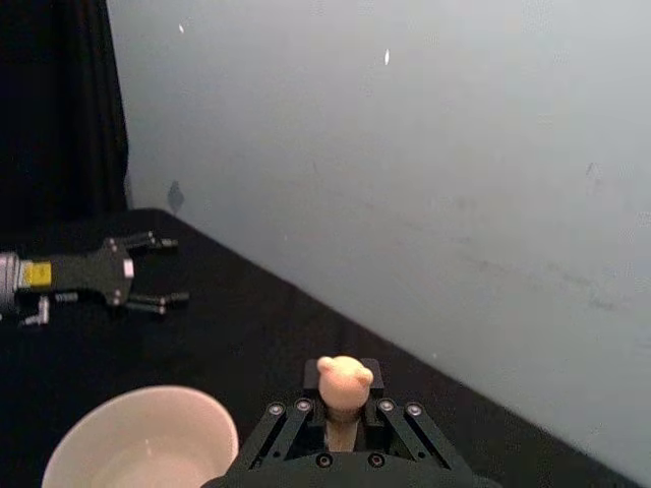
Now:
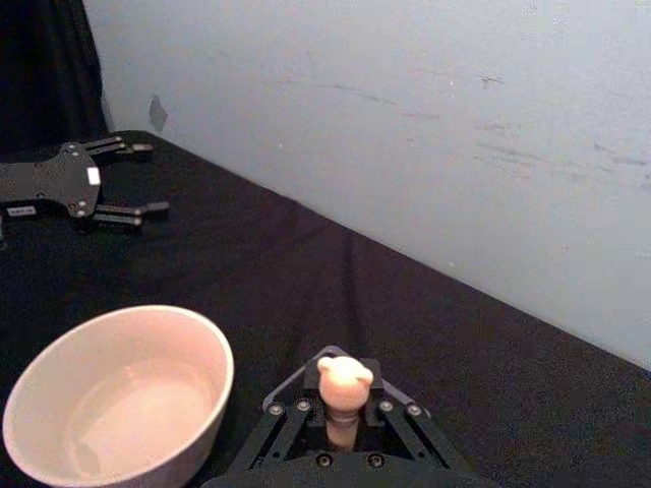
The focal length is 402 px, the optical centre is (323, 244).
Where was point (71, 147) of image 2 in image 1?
[111, 242]
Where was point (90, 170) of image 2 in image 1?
[125, 263]
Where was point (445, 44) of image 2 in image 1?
[428, 171]
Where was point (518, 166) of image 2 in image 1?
[490, 274]
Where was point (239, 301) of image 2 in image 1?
[242, 381]
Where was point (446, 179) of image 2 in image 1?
[430, 279]
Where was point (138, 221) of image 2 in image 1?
[163, 310]
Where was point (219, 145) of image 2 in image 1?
[229, 230]
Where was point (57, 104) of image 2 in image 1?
[85, 181]
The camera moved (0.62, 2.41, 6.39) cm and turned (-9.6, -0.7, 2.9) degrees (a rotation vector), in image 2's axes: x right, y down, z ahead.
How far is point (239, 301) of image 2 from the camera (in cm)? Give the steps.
In image 1: (242, 381)
Lens distortion: small
Corrected for the turn = (242, 381) rotated by (9.6, 0.7, -2.9) degrees = (255, 313)
Parallax in x = 255 - 239 = 16 px
Pixels from centre = 255 - 323 = -68 px
Depth = (focal length * move right - pixels from centre * move ahead) / parallax = (402 * 0.62 - (-68) * 6.39) / 16 = (249.24 - (-434.52)) / 16 = 683.76 / 16 = 42.7 cm
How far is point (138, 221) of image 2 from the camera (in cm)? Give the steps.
In image 1: (163, 310)
Lens distortion: small
Corrected for the turn = (163, 310) rotated by (9.6, 0.7, -2.9) degrees = (173, 250)
Parallax in x = 173 - 138 = 35 px
Pixels from centre = 173 - 323 = -150 px
Depth = (focal length * move right - pixels from centre * move ahead) / parallax = (402 * 0.62 - (-150) * 6.39) / 35 = (249.24 - (-958.5)) / 35 = 1207.74 / 35 = 34.5 cm
